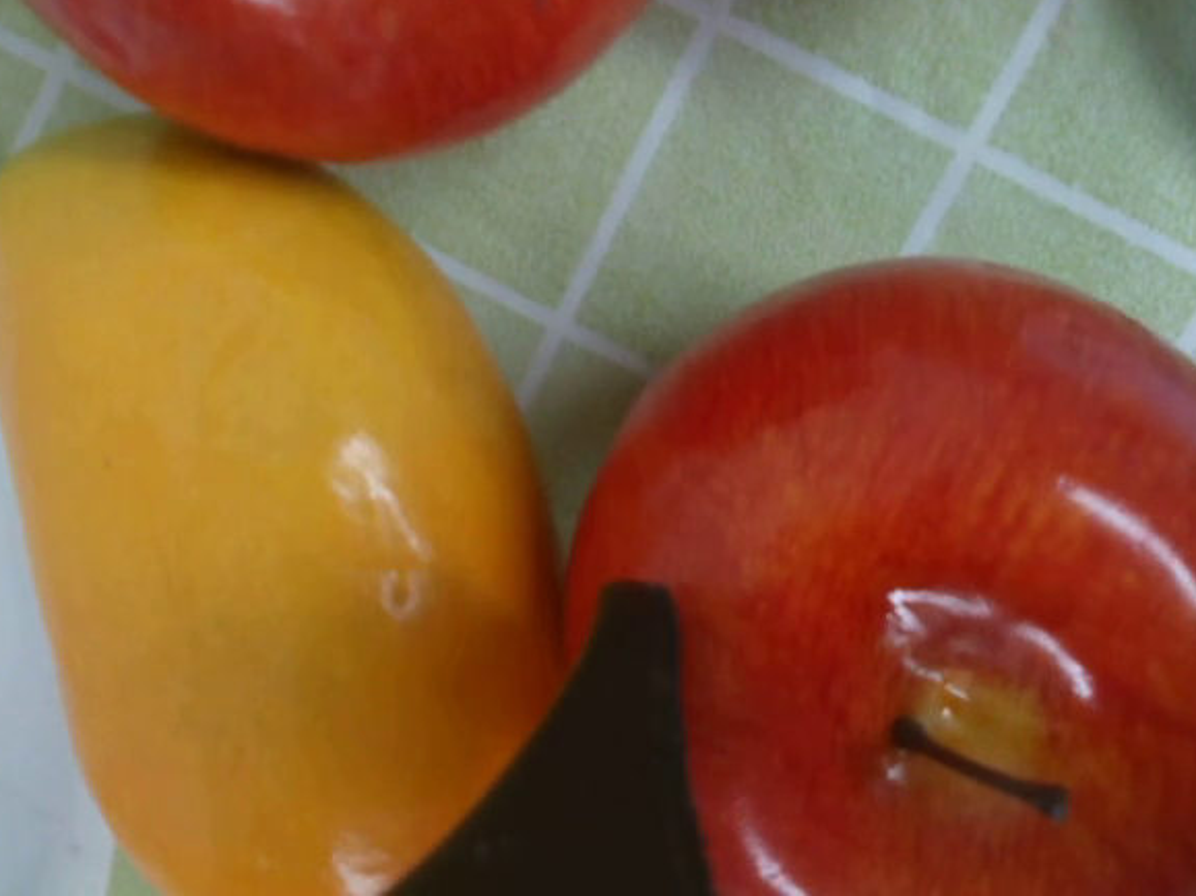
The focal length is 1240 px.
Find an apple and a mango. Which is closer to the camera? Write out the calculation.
Apple: pixel (928, 523), depth ≈ 11.1 cm
Mango: pixel (248, 523), depth ≈ 13.4 cm
Comparison: 11.1 < 13.4
Closer: apple
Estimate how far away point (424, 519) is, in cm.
13.7
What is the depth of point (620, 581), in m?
0.113
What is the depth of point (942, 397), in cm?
11.3
